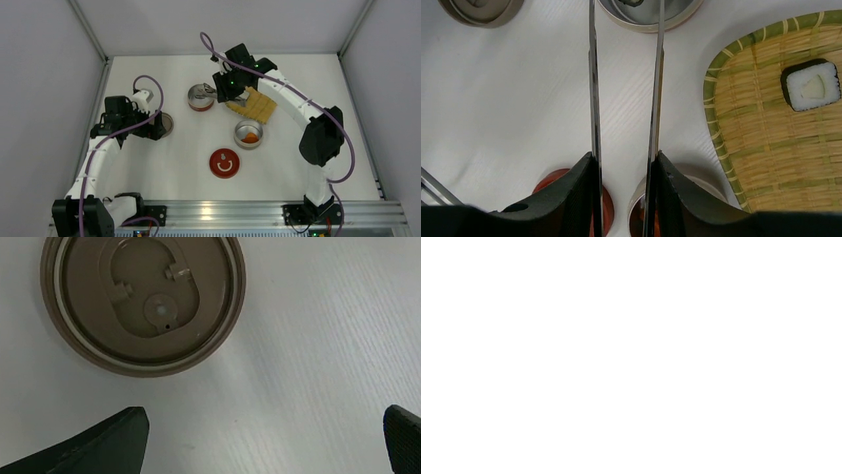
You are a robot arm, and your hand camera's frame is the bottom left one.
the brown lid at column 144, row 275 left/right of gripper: Left.
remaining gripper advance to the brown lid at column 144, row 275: 12cm.
